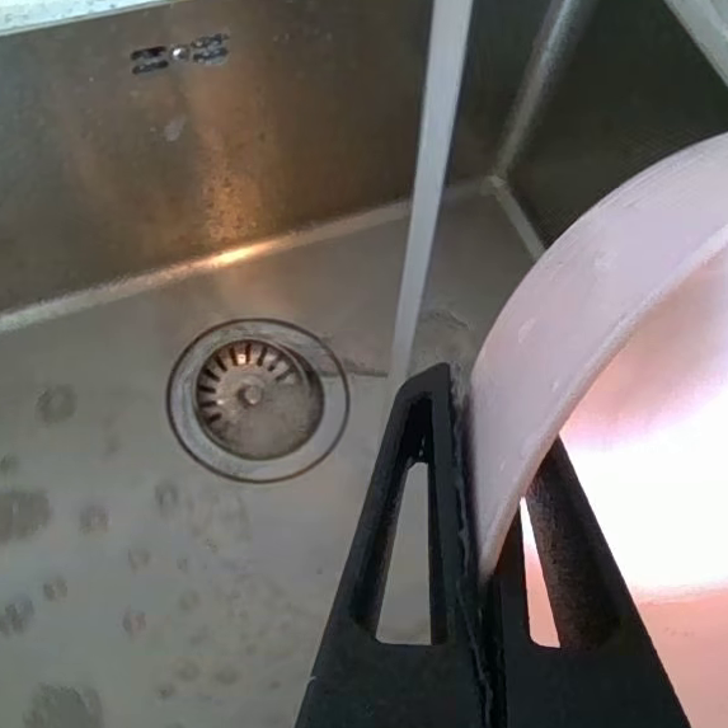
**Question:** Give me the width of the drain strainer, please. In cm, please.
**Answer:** Just about 11 cm.

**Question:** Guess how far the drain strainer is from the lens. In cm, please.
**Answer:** The depth is 53 cm.

